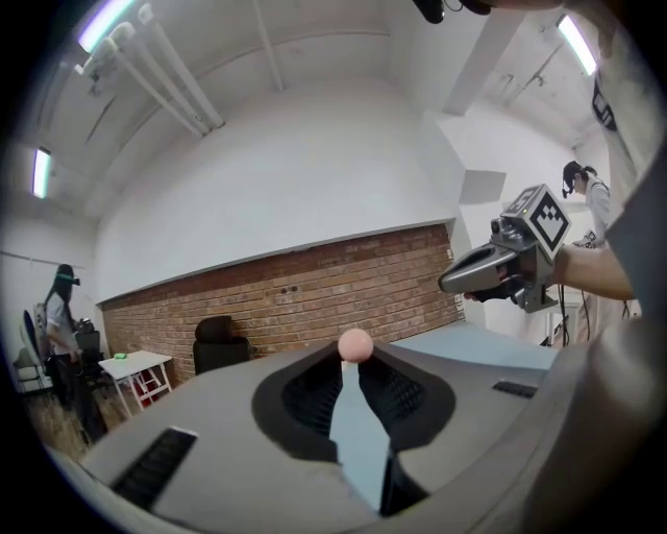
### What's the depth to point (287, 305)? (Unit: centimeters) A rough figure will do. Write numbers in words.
Ninety-two centimetres.

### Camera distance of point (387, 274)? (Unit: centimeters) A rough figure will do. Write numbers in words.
Ninety-two centimetres.

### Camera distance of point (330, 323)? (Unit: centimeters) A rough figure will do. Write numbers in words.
Ninety centimetres.

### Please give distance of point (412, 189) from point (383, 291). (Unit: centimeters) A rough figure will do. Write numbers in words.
Sixty-four centimetres.

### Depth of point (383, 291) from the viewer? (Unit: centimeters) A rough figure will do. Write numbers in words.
Ninety-one centimetres.

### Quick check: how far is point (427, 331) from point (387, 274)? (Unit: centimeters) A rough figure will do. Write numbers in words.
Forty-five centimetres.

